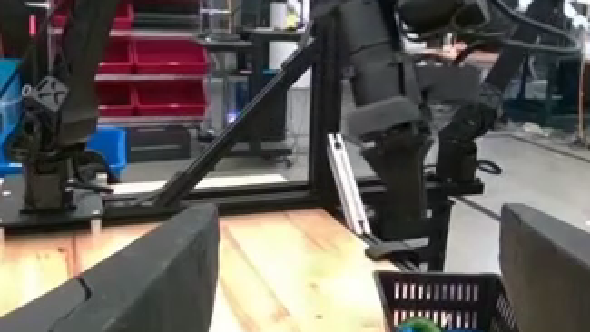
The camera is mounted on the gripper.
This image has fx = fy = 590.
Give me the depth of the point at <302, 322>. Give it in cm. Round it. 53 cm
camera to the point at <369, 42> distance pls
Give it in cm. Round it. 49 cm
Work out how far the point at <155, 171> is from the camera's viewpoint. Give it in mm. 3642 mm
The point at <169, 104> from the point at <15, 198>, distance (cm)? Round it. 295 cm
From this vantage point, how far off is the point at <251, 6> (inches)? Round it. 161 in
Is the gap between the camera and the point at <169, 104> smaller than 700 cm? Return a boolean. True
